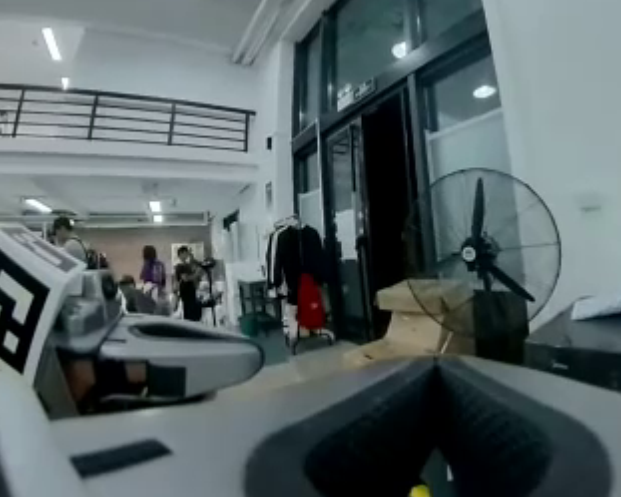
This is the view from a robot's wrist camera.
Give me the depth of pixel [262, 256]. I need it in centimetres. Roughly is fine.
533 centimetres.
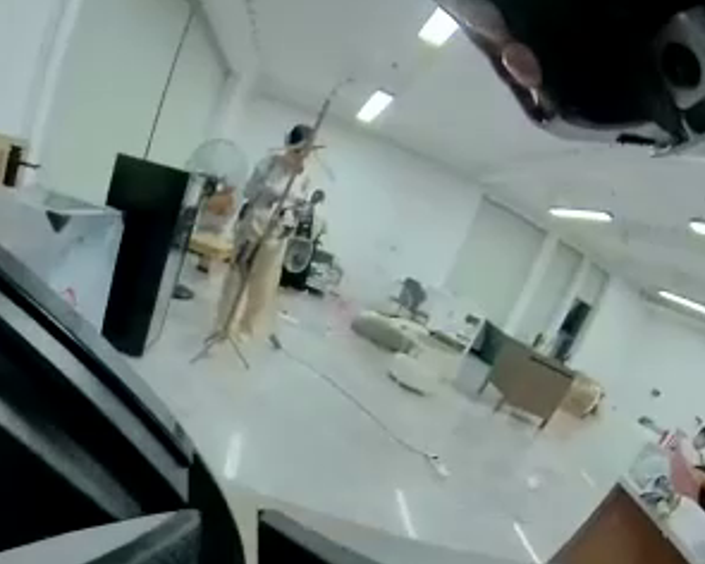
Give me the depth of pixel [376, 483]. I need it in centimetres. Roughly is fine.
162 centimetres.
